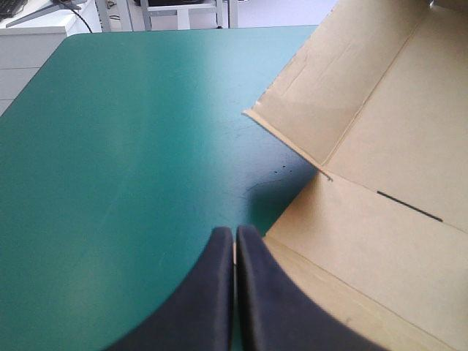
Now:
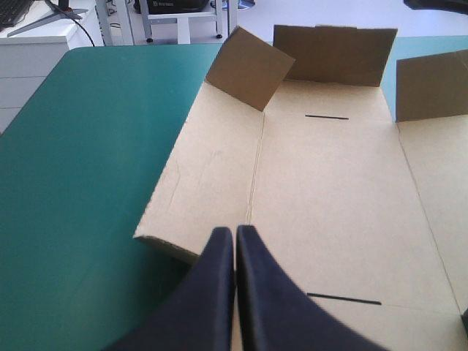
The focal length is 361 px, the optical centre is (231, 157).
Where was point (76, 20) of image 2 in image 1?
[75, 11]
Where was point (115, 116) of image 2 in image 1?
[114, 100]
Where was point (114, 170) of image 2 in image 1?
[114, 152]
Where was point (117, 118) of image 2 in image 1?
[116, 102]
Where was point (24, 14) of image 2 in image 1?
[23, 5]
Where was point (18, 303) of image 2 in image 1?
[17, 282]
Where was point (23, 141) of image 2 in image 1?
[22, 125]
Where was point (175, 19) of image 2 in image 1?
[175, 11]
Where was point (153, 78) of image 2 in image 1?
[153, 63]
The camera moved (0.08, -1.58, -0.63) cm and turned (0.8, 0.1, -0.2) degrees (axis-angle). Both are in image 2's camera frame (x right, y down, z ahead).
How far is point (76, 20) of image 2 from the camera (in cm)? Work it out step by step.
Match in image 1: (75, 11)
Lens distortion: small
Without the rotation = (75, 11) rotated by (-0.8, -0.1, 0.2) degrees = (76, 16)
Disparity in y = 16 − 20 = -4 px, too small to triangulate
Depth ≈ 149.5 cm
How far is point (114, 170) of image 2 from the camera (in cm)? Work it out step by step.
Match in image 1: (114, 152)
Lens distortion: small
Without the rotation = (114, 152) rotated by (-0.8, -0.1, 0.2) degrees = (113, 157)
Disparity in y = 157 − 170 = -13 px
Pixels from centre = 157 − 157 = 0 px
Depth = (focal length × move down − pixels from centre × move ahead) ÷ disparity = (361 × (-1.58) − 0 × (-0.63)) ÷ (-13) = (-570.38 − 0) ÷ (-13) = -570.38 ÷ (-13) = 43.9 cm
